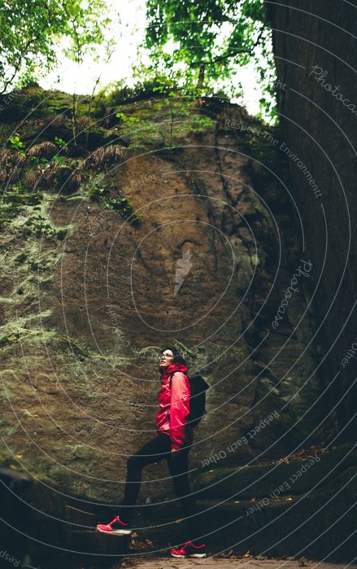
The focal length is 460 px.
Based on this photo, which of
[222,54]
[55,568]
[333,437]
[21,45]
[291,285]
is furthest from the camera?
[222,54]

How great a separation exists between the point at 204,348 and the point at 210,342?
184mm

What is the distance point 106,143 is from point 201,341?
577 centimetres

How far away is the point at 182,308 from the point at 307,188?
3914 millimetres

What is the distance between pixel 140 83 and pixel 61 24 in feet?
7.97

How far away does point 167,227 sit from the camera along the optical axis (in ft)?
34.0

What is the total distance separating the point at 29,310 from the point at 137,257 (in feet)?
8.22

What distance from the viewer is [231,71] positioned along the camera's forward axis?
14.6m

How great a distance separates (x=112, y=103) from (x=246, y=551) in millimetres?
11345

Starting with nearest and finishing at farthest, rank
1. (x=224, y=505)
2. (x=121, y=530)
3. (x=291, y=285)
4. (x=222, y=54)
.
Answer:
(x=121, y=530) < (x=224, y=505) < (x=291, y=285) < (x=222, y=54)

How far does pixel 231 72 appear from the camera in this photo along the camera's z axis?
1453 cm

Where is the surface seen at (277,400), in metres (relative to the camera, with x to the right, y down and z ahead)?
(1.89, 2.20, 8.65)

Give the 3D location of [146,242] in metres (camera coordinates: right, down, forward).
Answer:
(-0.70, -0.93, 10.14)

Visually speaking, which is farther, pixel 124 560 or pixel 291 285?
pixel 291 285

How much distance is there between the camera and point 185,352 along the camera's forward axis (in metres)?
8.90

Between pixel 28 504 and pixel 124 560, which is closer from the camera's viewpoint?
pixel 28 504

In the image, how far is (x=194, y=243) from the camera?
10.2 m

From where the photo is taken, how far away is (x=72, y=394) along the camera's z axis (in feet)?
26.3

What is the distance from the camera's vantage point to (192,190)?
10881 millimetres

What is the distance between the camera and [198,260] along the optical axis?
9980 millimetres

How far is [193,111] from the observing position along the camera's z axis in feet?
40.0

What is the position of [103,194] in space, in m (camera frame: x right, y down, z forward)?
(-1.72, -2.05, 10.57)
